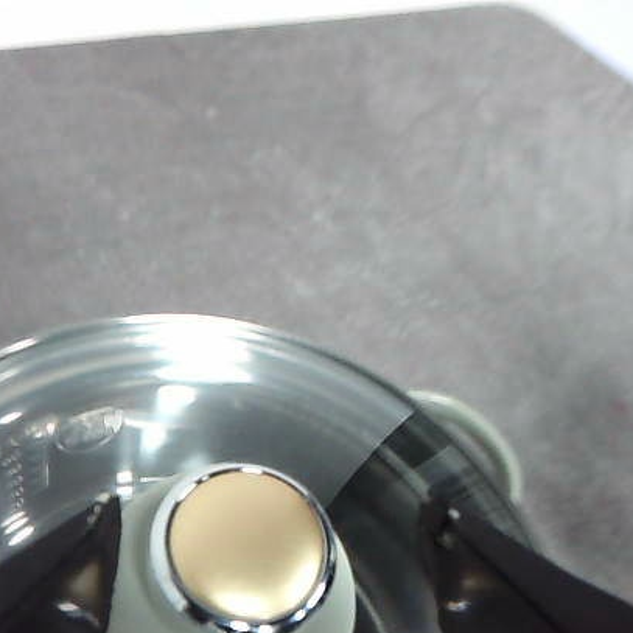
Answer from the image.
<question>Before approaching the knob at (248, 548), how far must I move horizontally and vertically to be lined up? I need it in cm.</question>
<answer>0.6 centimetres to the left, 2.5 centimetres down</answer>
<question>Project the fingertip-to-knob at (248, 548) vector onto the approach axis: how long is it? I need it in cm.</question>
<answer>about 2.7 centimetres</answer>
